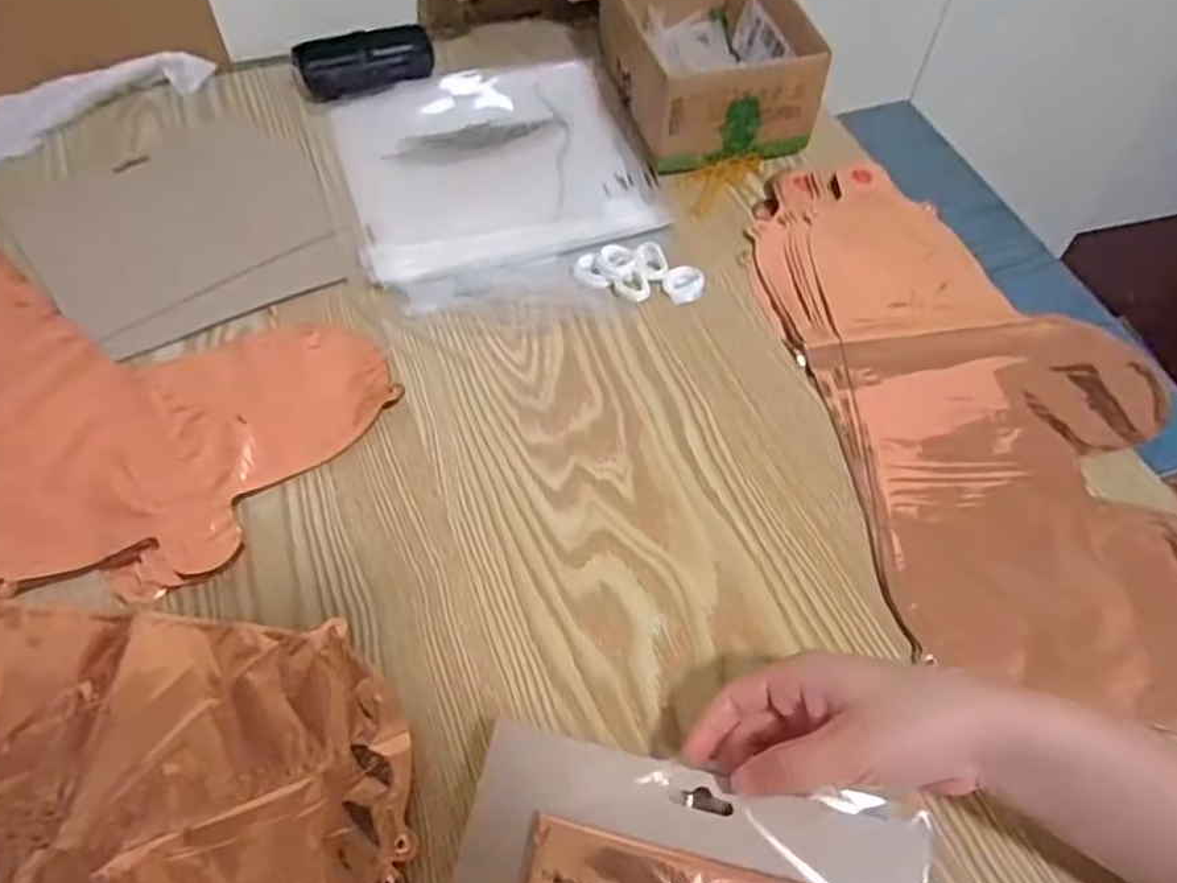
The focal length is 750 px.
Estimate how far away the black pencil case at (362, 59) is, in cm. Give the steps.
Edge pixels: (298, 77), (433, 48)
Actual size ≈ 11.3 cm
Size in the image = √((433 − 298)² + (77 − 48)²) = 138 px
Depth = focal length × actual size / size in the image = 750 × 11.3 / 138 = 61.4 cm
